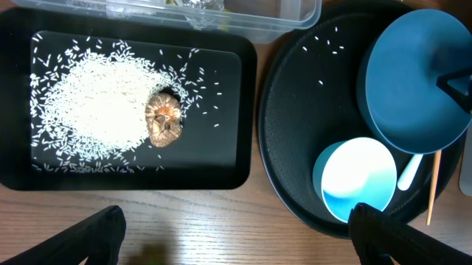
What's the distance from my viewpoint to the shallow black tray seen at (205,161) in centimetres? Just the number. 32.5
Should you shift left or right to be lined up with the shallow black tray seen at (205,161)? left
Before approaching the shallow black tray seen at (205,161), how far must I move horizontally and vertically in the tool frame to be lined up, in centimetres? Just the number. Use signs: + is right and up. -4.3, -10.6
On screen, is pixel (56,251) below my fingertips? yes
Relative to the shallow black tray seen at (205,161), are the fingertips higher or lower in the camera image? lower
